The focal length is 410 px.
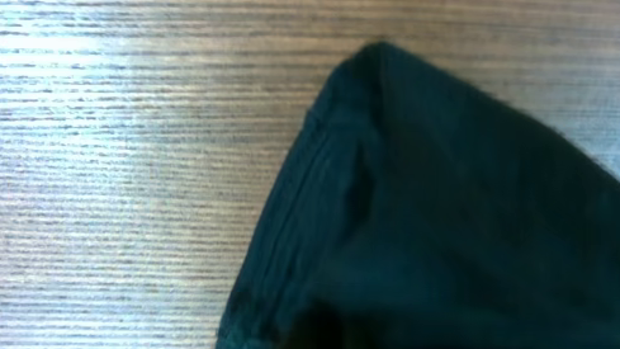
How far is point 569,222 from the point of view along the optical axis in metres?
0.123

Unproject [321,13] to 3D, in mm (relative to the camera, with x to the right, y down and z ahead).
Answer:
(3, -44, 114)

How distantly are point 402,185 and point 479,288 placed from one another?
0.136ft

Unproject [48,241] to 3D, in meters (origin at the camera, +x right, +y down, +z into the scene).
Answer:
(-0.074, 0.019, 0.119)

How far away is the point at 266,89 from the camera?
116mm

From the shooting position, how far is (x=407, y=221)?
118 mm

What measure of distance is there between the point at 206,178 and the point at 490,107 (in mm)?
85

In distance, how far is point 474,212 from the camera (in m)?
0.119

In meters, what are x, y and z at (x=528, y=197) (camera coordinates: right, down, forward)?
(0.066, 0.007, 0.121)

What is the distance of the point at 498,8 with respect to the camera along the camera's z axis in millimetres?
116

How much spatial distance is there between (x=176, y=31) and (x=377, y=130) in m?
0.060

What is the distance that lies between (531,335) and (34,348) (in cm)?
15.3

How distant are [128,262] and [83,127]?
1.56 inches

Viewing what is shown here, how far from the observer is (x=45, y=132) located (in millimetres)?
115

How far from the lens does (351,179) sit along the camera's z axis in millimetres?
115

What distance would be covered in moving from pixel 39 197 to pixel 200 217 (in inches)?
1.72

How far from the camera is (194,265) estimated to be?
12.2 centimetres

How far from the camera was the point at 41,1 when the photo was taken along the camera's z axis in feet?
0.359
